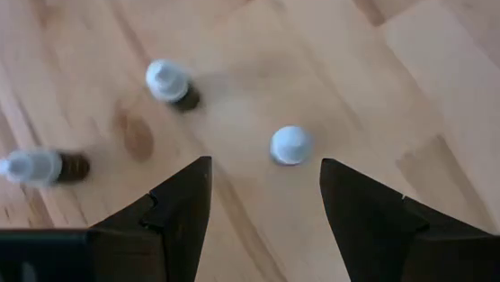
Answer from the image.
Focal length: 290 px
Query: Once the picture is given a quarter turn to the right, is the white cap at (291,146) positioned higher or lower than the bottle at (40,168)?
Result: lower
Query: From the camera's view, a person staring at the bottle at (40,168) hears 'look at the white cap at (291,146)'. Which way do they turn, left or right?
Result: right
